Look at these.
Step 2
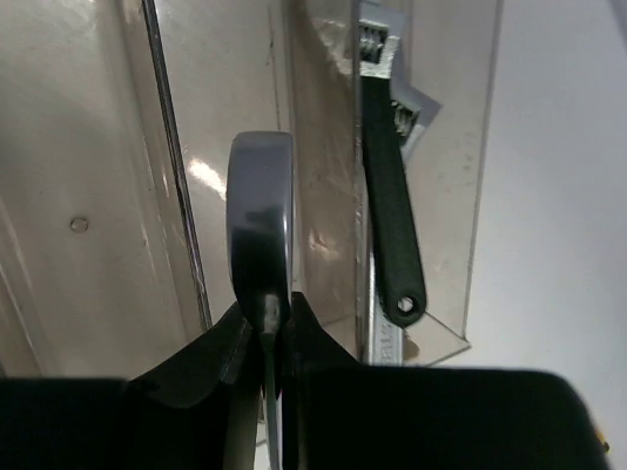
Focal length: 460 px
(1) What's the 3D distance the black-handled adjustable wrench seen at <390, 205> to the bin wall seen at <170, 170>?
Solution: 10.9cm
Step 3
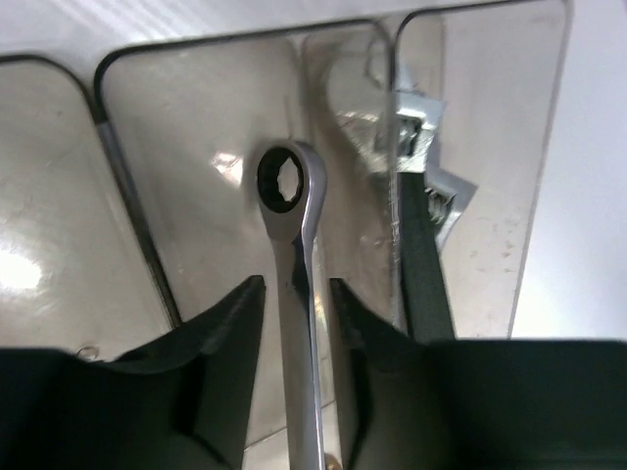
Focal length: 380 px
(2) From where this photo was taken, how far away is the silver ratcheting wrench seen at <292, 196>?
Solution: 14.7cm
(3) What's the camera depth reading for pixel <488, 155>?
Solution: 23.1cm
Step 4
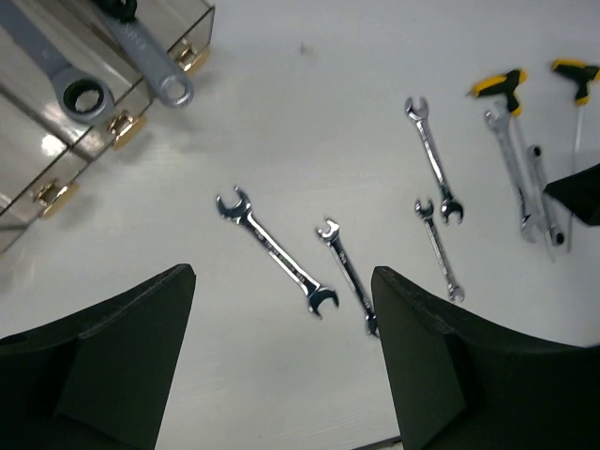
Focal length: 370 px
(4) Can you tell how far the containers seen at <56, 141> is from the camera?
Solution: 31.7cm
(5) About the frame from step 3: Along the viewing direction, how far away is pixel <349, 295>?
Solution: 12.0cm
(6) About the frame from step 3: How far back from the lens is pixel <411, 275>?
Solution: 16.9cm
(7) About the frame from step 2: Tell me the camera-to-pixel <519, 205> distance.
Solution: 36.8cm
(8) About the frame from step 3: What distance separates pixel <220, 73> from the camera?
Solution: 14.4cm
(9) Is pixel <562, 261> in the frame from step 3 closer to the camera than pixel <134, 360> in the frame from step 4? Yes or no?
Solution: No
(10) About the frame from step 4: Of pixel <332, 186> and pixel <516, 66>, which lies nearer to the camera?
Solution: Pixel <332, 186>
